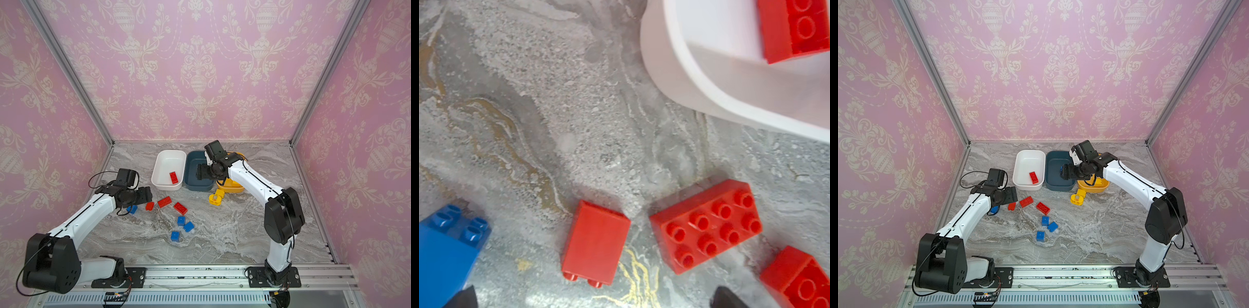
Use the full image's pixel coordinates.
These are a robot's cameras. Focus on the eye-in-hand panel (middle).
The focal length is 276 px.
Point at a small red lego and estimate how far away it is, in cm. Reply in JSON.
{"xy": [595, 244], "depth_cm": 16.2}
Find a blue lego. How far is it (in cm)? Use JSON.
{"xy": [436, 265], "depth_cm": 13.3}
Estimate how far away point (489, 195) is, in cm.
16.6
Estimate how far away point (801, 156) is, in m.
0.202
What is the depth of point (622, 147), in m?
0.179
